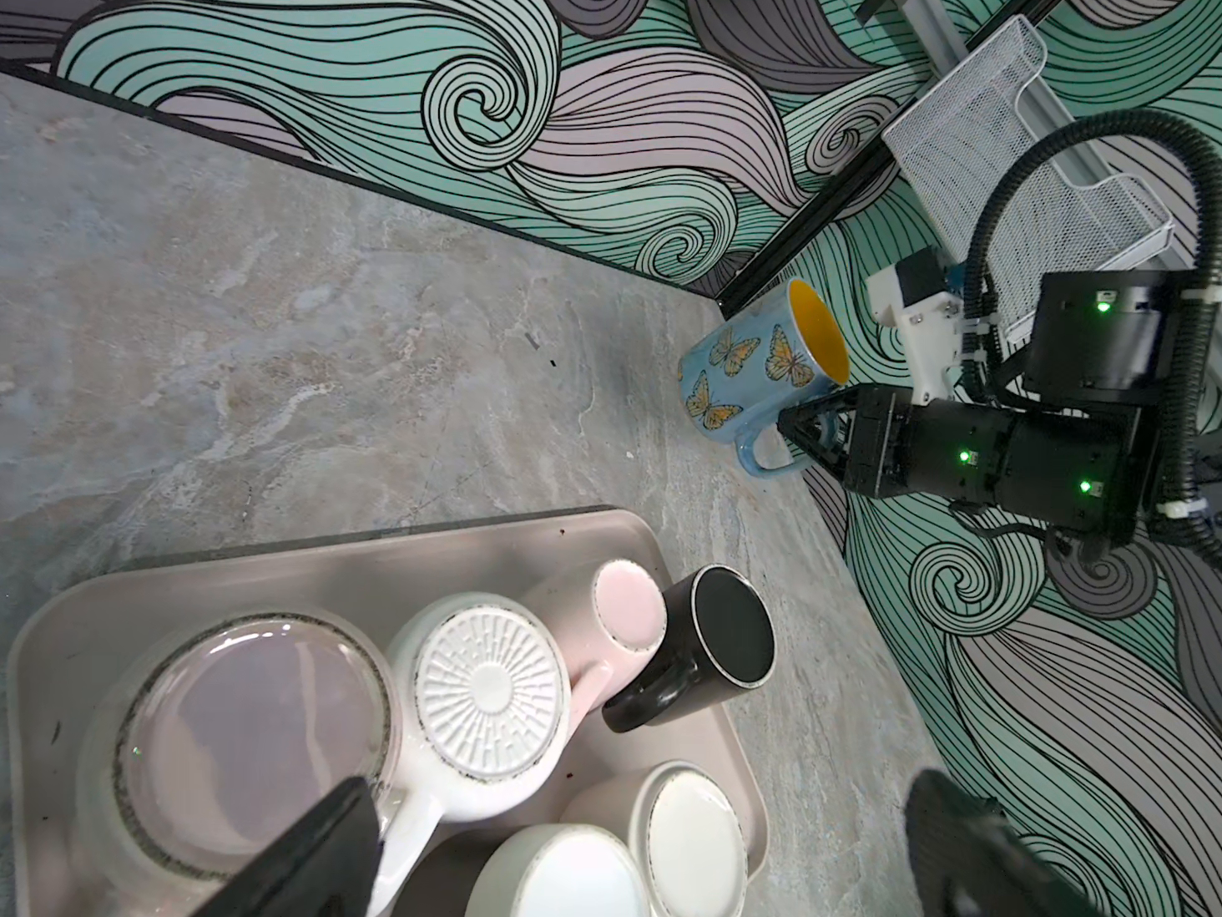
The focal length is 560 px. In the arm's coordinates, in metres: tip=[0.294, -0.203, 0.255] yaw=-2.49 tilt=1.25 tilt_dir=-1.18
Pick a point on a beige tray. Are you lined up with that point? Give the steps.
Beige tray: pixel (48, 637)
Going straight down, the gripper lands at: (293, 916)
Gap right in the picture: about -0.126 m
Gap up in the picture: about 0.084 m
Picture right, in the arm's axes = (cos(yaw), sin(yaw)) = (cos(-2.49), sin(-2.49)) = (-0.795, -0.606)
Picture up, in the arm's axes = (-sin(yaw), cos(yaw)) = (0.606, -0.795)
Move = gap right * picture right + gap up * picture up = -0.126 * (-0.795, -0.606) + 0.084 * (0.606, -0.795) = (0.151, 0.010) m
New position = tip + move = (0.294, -0.203) + (0.151, 0.010) = (0.445, -0.193) m
Distance to move = sqrt(0.151^2 + 0.010^2) = 0.151 m
Lined up (within 0.02 m)? 0.151 >= 0.02, so no
